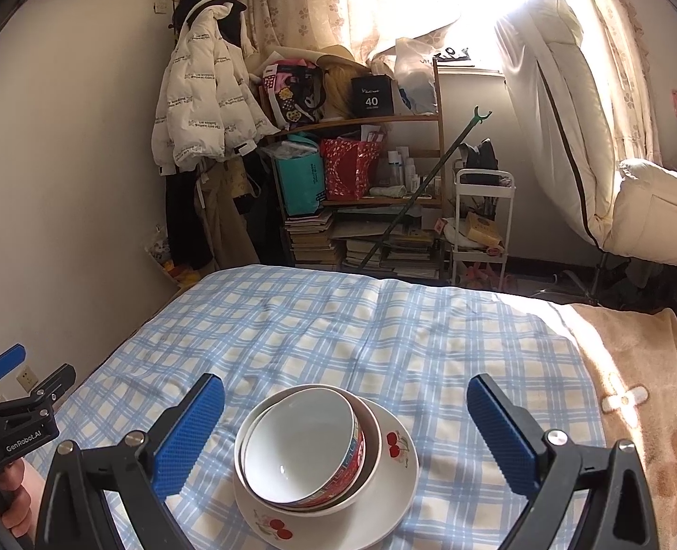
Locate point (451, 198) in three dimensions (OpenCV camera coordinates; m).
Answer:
(0.435, -0.303, 1.040)

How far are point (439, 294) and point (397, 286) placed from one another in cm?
8.3

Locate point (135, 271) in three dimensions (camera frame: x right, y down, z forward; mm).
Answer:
(-960, -32, 1130)

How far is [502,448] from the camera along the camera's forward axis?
0.067 metres

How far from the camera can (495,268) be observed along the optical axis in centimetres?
123.0

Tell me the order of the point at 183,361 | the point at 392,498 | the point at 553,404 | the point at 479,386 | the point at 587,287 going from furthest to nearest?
the point at 587,287 > the point at 183,361 > the point at 553,404 > the point at 392,498 > the point at 479,386

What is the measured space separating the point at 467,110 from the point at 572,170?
67.7cm

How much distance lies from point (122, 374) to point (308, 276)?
44.3cm

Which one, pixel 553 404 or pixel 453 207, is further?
pixel 453 207

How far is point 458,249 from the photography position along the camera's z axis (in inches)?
36.27

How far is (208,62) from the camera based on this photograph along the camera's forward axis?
784mm

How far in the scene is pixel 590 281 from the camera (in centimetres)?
104.9

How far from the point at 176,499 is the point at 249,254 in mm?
1123

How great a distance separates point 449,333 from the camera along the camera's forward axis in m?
0.422

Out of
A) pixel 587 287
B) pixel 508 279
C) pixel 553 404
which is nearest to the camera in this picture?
pixel 553 404

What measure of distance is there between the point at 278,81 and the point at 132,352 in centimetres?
102.4

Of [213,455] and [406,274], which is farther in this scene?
[406,274]

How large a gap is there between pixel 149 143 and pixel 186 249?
0.586 meters

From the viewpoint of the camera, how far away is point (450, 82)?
980mm

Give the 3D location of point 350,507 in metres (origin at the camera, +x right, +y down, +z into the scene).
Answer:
(0.009, 0.220, 0.210)

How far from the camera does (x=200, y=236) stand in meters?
1.169

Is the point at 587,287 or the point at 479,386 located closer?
the point at 479,386

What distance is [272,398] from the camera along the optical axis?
0.896 feet
